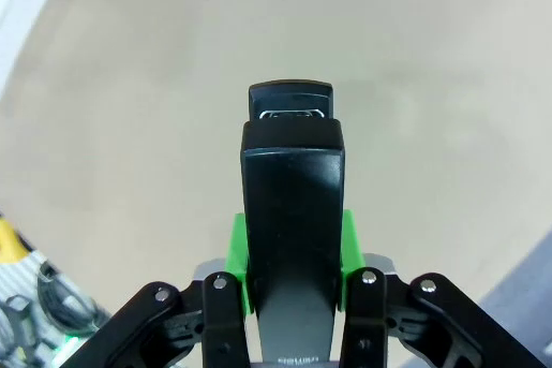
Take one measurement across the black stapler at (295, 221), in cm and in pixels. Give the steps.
Actual span ≈ 2.8 cm
Endpoints: (244, 221), (341, 222)
Span in pixels = √((341 − 244)² + (222 − 221)²) = 97 px
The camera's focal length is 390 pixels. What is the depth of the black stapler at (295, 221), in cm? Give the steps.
Depth = focal length × actual span / span in pixels = 390 × 2.8 / 97 = 11.3 cm
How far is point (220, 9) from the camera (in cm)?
29.6
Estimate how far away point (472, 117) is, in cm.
29.8
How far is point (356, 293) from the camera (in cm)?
10.3
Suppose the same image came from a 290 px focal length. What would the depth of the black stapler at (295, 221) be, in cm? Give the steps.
Depth = focal length × actual span / span in pixels = 290 × 2.8 / 97 = 8.4 cm
